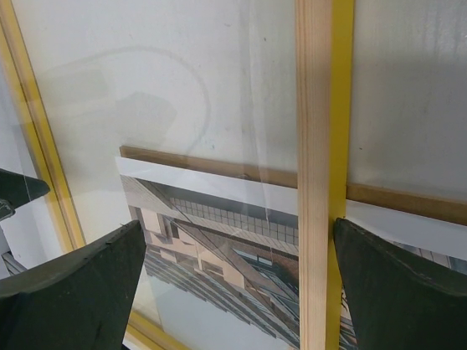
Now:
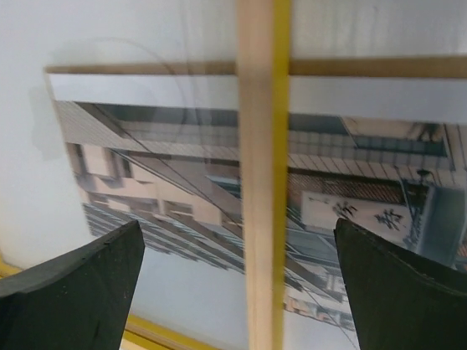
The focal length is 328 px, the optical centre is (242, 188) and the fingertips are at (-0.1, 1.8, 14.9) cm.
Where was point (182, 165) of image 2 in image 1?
[215, 237]
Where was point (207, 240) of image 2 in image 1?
[234, 297]
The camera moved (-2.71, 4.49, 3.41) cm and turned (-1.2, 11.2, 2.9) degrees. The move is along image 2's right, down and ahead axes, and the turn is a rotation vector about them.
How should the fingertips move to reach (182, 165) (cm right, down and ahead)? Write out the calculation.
Same point in image 1: (215, 237)
Lens distortion: small
With the camera's turn undone = (215, 237) rotated by (1.2, -11.2, -2.9) degrees = (151, 235)
Parallax in y = 235 - 165 = 70 px
Pixels from centre = 235 - 188 = 47 px
Depth = (focal length * move down - pixels from centre * move ahead) / parallax = (328 * 4.49 - 47 * 3.41) / 70 = (1472.72 - 160.27) / 70 = 1312.45 / 70 = 18.7 cm
Right of the camera = (x - centre x) * depth / focal length = (182 - 242) * 18.7 / 328 = -3.4 cm
Down from the camera = (y - centre y) * depth / focal length = (165 - 188) * 18.7 / 328 = -1.3 cm
From the fingertips = (right, down, depth) - fingertips = (-3.4, -1.3, 18.7) - (-0.1, 1.8, 14.9) = (-3.3, -3.1, 3.8) cm
If I closed now, would that point be between the fingertips? no
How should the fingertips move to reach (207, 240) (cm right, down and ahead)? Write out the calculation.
Same point in image 1: (234, 297)
Lens distortion: small
With the camera's turn undone = (234, 297) rotated by (1.2, -11.2, -2.9) degrees = (175, 294)
Parallax in y = 294 - 240 = 54 px
Pixels from centre = 294 - 188 = 106 px
Depth = (focal length * move down - pixels from centre * move ahead) / parallax = (328 * 4.49 - 106 * 3.41) / 54 = (1472.72 - 361.46) / 54 = 1111.26 / 54 = 20.6 cm
Right of the camera = (x - centre x) * depth / focal length = (207 - 242) * 20.6 / 328 = -2.2 cm
Down from the camera = (y - centre y) * depth / focal length = (240 - 188) * 20.6 / 328 = 3.3 cm
From the fingertips = (right, down, depth) - fingertips = (-2.2, 3.3, 20.6) - (-0.1, 1.8, 14.9) = (-2.1, 1.5, 5.7) cm
If I closed now, would that point be between the fingertips? no
